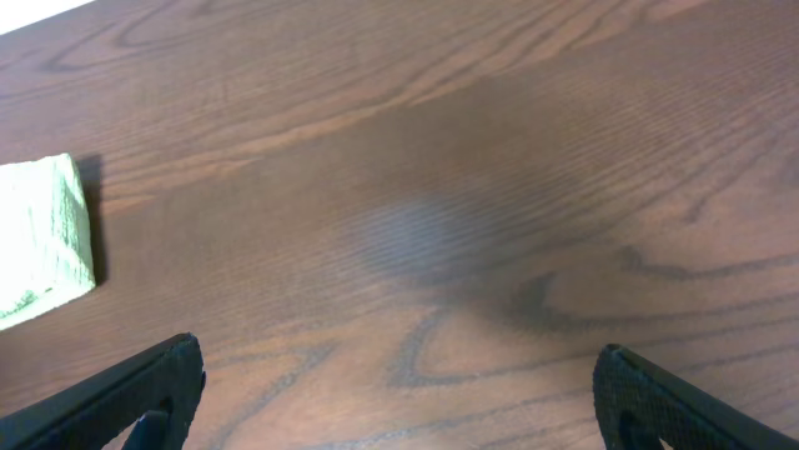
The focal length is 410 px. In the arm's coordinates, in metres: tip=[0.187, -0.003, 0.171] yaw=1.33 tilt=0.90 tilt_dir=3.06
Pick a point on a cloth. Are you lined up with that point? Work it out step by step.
Cloth: pixel (45, 243)
Going straight down, the gripper lands at: (453, 402)
Error right in the image ≈ -0.316 m
Error up in the image ≈ 0.116 m
Image right, in the arm's axes = (cos(yaw), sin(yaw)) = (cos(1.33), sin(1.33)) = (0.238, 0.971)
Image up, in the arm's axes = (-sin(yaw), cos(yaw)) = (-0.971, 0.238)
Move = error right · image right + error up · image up = -0.316 · (0.238, 0.971) + 0.116 · (-0.971, 0.238) = (-0.188, -0.279) m
Goal = tip + move = (0.187, -0.003) + (-0.188, -0.279) = (-0.001, -0.282) m
Distance to move = √((-0.188)² + (-0.279)²) = 0.336 m
Lined up (within 0.02 m)? 0.336 ≥ 0.02, so no
